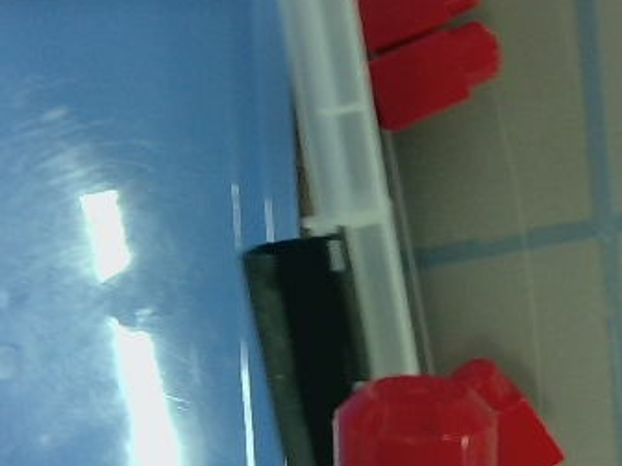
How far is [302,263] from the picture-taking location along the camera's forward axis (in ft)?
0.831

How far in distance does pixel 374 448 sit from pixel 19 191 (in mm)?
265

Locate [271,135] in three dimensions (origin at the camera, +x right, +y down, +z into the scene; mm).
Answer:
(-16, -39, 348)

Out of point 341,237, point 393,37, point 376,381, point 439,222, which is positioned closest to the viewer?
point 376,381

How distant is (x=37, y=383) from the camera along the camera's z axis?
384mm

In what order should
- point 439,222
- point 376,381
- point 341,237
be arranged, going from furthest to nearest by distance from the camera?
1. point 439,222
2. point 341,237
3. point 376,381

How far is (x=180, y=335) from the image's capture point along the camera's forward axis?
1.259ft

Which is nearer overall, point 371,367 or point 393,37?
point 371,367

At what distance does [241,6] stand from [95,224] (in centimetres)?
11.2

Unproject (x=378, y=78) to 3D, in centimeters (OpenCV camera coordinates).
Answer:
(2.7, -6.2, 34.3)

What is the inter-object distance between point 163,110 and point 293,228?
7.5 centimetres

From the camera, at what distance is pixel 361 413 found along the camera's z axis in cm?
15.0

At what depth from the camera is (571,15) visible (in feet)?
1.228

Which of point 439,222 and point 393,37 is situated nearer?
point 393,37

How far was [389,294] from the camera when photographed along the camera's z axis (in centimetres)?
25.1

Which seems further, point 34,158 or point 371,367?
point 34,158

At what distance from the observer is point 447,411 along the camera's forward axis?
14.8 cm

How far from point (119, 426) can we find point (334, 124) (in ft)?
0.705

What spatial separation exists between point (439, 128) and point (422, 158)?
1.5 centimetres

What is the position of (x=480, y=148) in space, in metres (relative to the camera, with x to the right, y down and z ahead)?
(0.076, -0.038, 0.382)

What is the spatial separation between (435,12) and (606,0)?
3.47 inches

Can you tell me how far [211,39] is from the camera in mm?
361

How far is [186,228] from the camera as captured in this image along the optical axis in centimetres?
37.5
